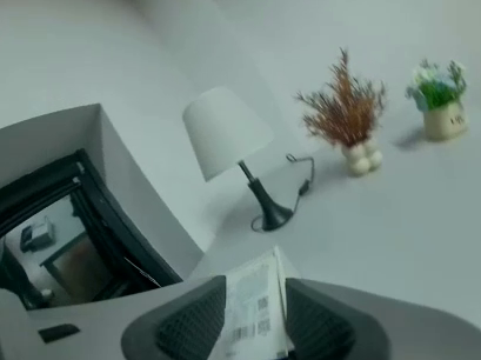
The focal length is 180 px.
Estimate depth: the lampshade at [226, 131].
34.6 centimeters
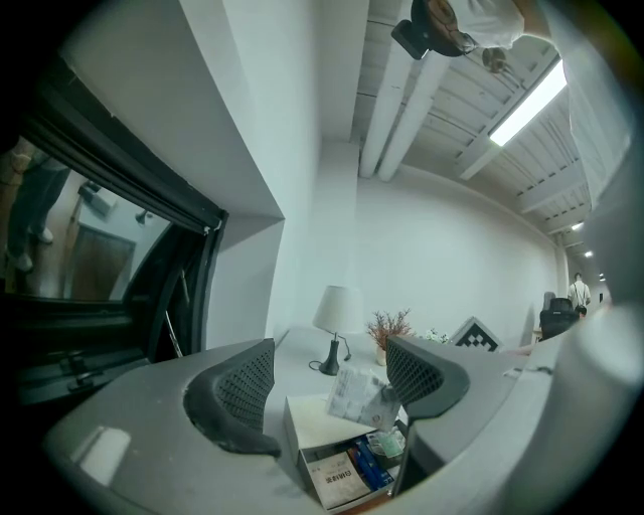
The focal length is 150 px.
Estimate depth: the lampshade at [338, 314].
52.3 centimeters
